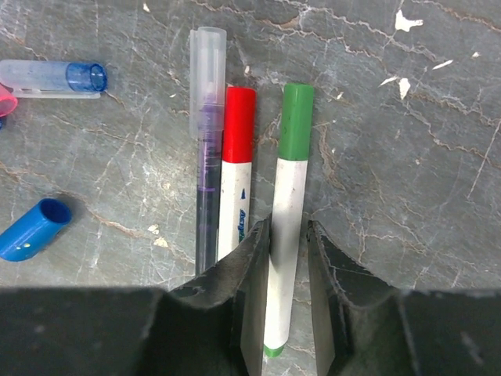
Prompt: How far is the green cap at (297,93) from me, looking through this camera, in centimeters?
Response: About 13.1 cm.

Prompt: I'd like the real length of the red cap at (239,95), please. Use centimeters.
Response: About 3.0 cm.

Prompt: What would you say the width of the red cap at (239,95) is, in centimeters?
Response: About 1.2 cm.

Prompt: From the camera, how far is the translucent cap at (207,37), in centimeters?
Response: About 13.1 cm.

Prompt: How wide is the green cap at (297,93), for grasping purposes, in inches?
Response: About 0.5 in.

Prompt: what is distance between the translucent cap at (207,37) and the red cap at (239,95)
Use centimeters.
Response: About 2.5 cm.

